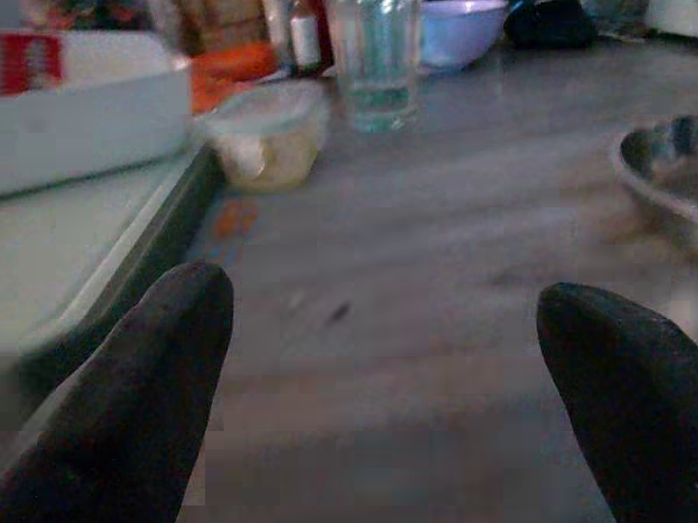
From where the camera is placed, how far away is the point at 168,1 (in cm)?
57.6

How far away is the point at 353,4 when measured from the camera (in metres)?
0.332

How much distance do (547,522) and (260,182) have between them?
0.767 feet

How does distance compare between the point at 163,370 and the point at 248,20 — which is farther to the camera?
the point at 248,20

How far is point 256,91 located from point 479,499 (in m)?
0.290

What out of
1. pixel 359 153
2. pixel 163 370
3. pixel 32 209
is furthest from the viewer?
pixel 359 153

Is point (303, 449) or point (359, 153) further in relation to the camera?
point (359, 153)

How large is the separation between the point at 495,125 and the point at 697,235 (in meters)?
0.212

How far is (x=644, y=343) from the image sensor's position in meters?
0.070

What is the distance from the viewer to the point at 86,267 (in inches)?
7.79

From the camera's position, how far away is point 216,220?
270mm

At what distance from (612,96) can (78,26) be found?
53.9 centimetres

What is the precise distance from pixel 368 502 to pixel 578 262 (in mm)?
138

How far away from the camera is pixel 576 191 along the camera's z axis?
0.256m

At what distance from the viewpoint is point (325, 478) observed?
13.1cm

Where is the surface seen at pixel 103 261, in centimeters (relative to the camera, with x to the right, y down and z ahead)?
(-10.5, 0.0, 20.0)

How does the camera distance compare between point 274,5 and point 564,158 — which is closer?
point 564,158

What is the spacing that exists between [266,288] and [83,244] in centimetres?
8.7

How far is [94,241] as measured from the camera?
217mm

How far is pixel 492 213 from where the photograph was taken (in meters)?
0.246

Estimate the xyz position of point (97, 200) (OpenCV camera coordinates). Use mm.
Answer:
(-137, -33, 257)

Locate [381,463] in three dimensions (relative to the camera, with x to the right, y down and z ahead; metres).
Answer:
(0.009, 0.058, 0.133)

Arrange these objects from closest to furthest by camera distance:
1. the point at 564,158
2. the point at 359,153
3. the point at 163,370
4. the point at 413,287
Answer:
the point at 163,370 < the point at 413,287 < the point at 564,158 < the point at 359,153
